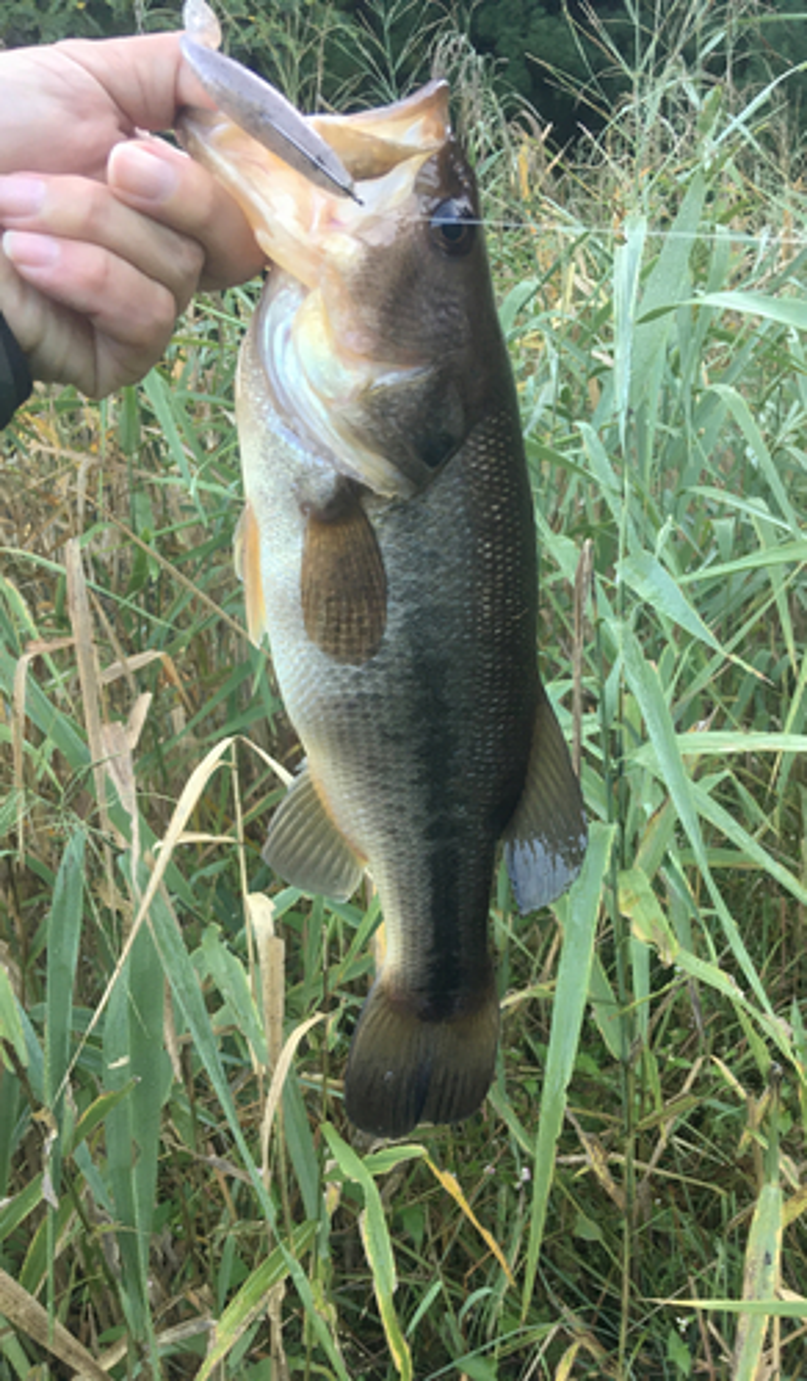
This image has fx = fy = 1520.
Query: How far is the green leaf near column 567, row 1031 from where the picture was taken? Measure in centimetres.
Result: 63.6 cm from the camera.
